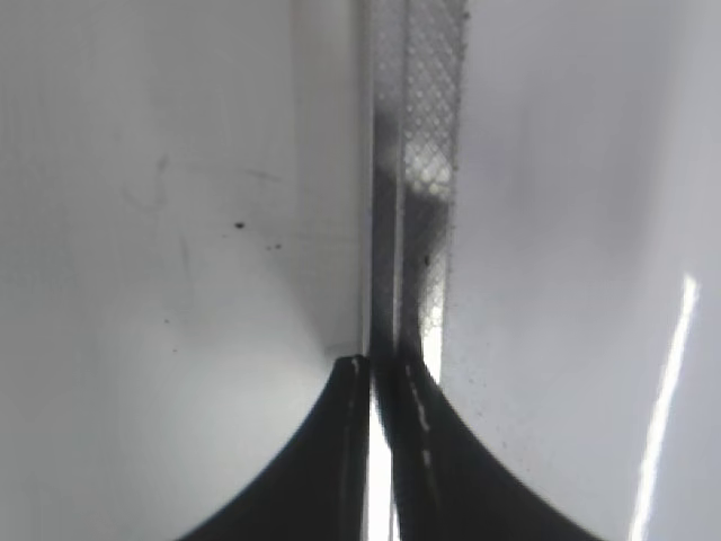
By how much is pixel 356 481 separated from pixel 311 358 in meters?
0.040

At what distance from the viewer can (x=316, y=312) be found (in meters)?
0.110

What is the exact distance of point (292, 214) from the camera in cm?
10.2

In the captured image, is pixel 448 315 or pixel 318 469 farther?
pixel 448 315

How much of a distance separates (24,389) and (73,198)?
0.136 feet

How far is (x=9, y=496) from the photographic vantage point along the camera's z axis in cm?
12.0

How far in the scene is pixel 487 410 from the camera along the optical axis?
0.403 ft

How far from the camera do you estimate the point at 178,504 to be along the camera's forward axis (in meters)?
0.125

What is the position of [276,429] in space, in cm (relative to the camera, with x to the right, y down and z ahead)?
(-1.8, 3.8, 12.0)

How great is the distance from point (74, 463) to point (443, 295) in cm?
8.5

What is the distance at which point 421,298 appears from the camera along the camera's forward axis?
0.358 feet

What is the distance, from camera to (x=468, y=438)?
85 millimetres

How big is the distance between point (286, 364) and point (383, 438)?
0.027 meters

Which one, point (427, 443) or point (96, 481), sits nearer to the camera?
point (427, 443)

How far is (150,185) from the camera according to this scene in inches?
3.88

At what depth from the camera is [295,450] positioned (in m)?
0.081

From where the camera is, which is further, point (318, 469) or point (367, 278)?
point (367, 278)

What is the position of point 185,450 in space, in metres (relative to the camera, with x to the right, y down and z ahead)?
(-0.037, 0.042, 0.118)

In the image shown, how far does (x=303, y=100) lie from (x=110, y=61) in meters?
0.032

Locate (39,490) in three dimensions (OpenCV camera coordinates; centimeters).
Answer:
(-6.9, 5.2, 12.1)
